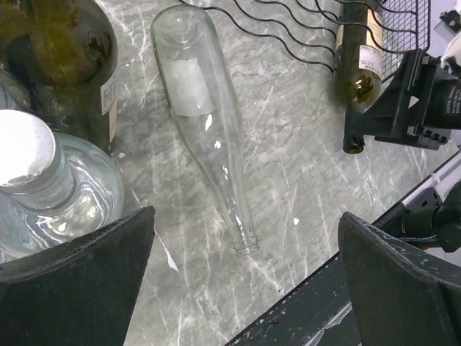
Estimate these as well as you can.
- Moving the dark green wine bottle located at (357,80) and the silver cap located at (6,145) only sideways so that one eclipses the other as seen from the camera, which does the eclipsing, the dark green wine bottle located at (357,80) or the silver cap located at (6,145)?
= the silver cap
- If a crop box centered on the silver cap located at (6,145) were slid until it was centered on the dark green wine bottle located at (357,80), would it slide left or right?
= right
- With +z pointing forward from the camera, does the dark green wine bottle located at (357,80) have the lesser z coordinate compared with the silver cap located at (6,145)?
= no
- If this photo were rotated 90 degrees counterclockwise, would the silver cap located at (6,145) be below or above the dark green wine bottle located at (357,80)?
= below
